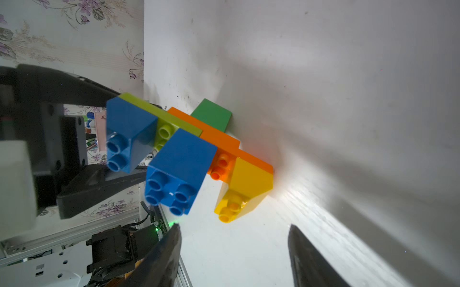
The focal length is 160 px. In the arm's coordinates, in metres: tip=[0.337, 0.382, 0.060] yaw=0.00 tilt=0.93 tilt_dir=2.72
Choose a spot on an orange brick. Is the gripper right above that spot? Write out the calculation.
Orange brick: pixel (218, 139)
Where the gripper would land: (283, 205)
Error right in the image: about -0.034 m
Error up in the image: about 0.049 m
Image right, in the arm's axes = (cos(yaw), sin(yaw)) = (cos(0.00), sin(0.00)) = (1.000, 0.000)
Image up, in the arm's axes = (-sin(yaw), cos(yaw)) = (0.000, 1.000)
Move = error right * image right + error up * image up = -0.034 * (1.000, 0.000) + 0.049 * (0.000, 1.000) = (-0.034, 0.049) m
New position = tip + move = (0.337, 0.382) + (-0.034, 0.049) = (0.303, 0.431) m
Length of the move = sqrt((-0.034)^2 + 0.049^2) = 0.060 m
Lined up (within 0.02 m)? 0.060 >= 0.02, so no
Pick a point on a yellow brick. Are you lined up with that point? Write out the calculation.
Yellow brick: pixel (251, 179)
Where the gripper would land: (283, 205)
Error right in the image: about -0.007 m
Error up in the image: about 0.024 m
Image right, in the arm's axes = (cos(yaw), sin(yaw)) = (cos(0.00), sin(0.00)) = (1.000, 0.000)
Image up, in the arm's axes = (-sin(yaw), cos(yaw)) = (0.000, 1.000)
Move = error right * image right + error up * image up = -0.007 * (1.000, 0.000) + 0.024 * (0.000, 1.000) = (-0.007, 0.024) m
New position = tip + move = (0.337, 0.382) + (-0.007, 0.024) = (0.330, 0.406) m
Length of the move = sqrt((-0.007)^2 + 0.024^2) = 0.025 m
Lined up (within 0.02 m)? 0.025 >= 0.02, so no
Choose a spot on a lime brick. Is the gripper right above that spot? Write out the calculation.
Lime brick: pixel (164, 124)
Where the gripper would land: (283, 205)
Error right in the image: about -0.057 m
Error up in the image: about 0.059 m
Image right, in the arm's axes = (cos(yaw), sin(yaw)) = (cos(0.00), sin(0.00)) = (1.000, 0.000)
Image up, in the arm's axes = (-sin(yaw), cos(yaw)) = (0.000, 1.000)
Move = error right * image right + error up * image up = -0.057 * (1.000, 0.000) + 0.059 * (0.000, 1.000) = (-0.057, 0.059) m
New position = tip + move = (0.337, 0.382) + (-0.057, 0.059) = (0.280, 0.441) m
Length of the move = sqrt((-0.057)^2 + 0.059^2) = 0.082 m
Lined up (within 0.02 m)? 0.082 >= 0.02, so no
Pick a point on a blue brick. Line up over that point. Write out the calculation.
Blue brick: pixel (129, 131)
Where the gripper would land: (283, 205)
Error right in the image: about -0.053 m
Error up in the image: about 0.055 m
Image right, in the arm's axes = (cos(yaw), sin(yaw)) = (cos(0.00), sin(0.00)) = (1.000, 0.000)
Image up, in the arm's axes = (-sin(yaw), cos(yaw)) = (0.000, 1.000)
Move = error right * image right + error up * image up = -0.053 * (1.000, 0.000) + 0.055 * (0.000, 1.000) = (-0.053, 0.055) m
New position = tip + move = (0.337, 0.382) + (-0.053, 0.055) = (0.284, 0.437) m
Length of the move = sqrt((-0.053)^2 + 0.055^2) = 0.076 m
Lined up before moving (within 0.02 m)? 0.076 >= 0.02, so no
